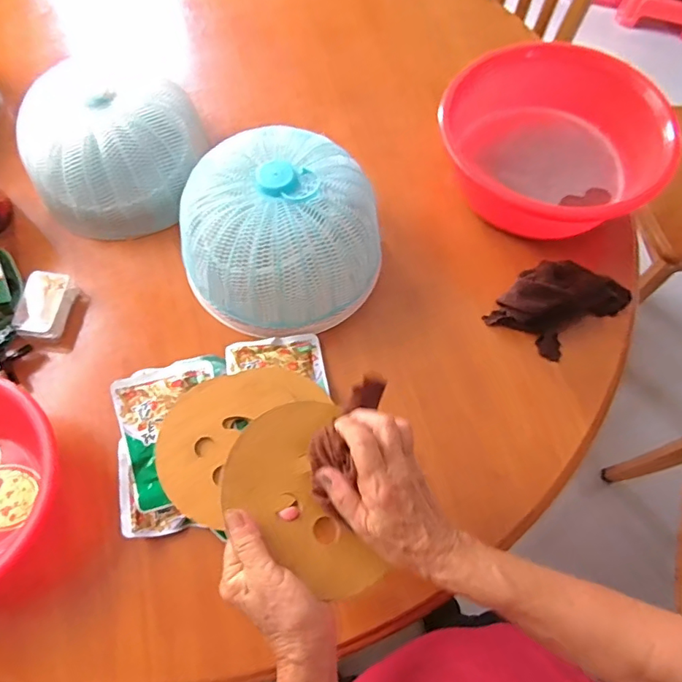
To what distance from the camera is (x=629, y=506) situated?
1223 millimetres

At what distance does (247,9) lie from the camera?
85.5 centimetres

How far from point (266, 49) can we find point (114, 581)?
30.76 inches

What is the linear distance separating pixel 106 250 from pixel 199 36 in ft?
1.24

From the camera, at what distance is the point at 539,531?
1244 mm

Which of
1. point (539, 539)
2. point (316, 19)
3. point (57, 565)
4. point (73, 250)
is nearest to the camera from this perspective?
point (57, 565)

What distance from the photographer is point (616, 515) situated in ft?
4.03

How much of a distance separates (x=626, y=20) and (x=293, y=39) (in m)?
1.65

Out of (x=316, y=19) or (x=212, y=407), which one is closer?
(x=212, y=407)

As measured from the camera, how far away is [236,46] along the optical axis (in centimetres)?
82.2

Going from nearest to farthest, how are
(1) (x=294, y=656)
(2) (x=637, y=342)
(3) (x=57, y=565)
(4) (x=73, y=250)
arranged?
1. (1) (x=294, y=656)
2. (3) (x=57, y=565)
3. (4) (x=73, y=250)
4. (2) (x=637, y=342)

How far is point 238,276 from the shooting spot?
548mm

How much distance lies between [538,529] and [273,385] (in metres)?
1.01

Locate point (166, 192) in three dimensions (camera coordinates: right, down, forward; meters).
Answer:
(-0.223, -0.181, 0.651)

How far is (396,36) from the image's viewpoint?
84.6 cm

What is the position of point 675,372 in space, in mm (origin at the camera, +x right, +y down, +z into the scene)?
(981, 107, 1519)

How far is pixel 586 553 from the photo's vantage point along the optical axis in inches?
47.81

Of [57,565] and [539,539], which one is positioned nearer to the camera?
[57,565]

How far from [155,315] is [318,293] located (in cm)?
22.7

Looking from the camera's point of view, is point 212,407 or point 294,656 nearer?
point 294,656

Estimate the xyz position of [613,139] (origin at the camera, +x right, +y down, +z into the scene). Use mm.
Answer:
(351, -253, 706)

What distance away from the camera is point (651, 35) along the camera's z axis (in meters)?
1.93

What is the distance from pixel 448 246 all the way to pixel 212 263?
307 mm
